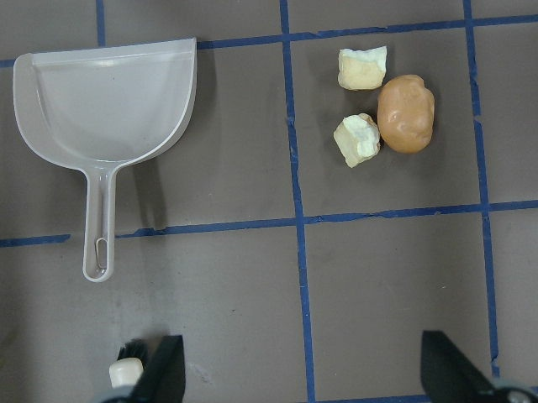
Input: Does reaching the handle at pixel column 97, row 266 mean moving the hand left or right? Format: JSON
Output: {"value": "left"}
Input: How much more forward travel do the fingers need to be level with the handle (mm)? Format: JSON
Output: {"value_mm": 273}
